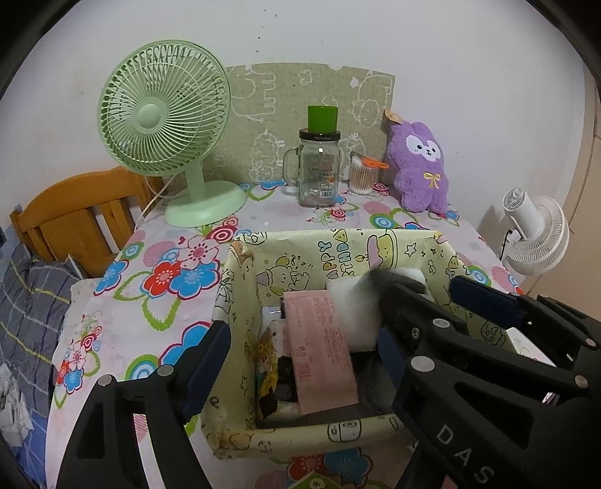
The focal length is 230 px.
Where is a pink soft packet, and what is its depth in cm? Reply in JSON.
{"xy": [324, 375], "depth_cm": 13.6}
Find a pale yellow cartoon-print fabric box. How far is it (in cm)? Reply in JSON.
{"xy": [266, 265], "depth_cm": 20.0}
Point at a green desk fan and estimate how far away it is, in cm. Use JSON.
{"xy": [163, 106], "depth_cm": 20.2}
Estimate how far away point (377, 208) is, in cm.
42.5
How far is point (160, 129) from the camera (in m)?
0.224
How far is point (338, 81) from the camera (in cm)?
37.5
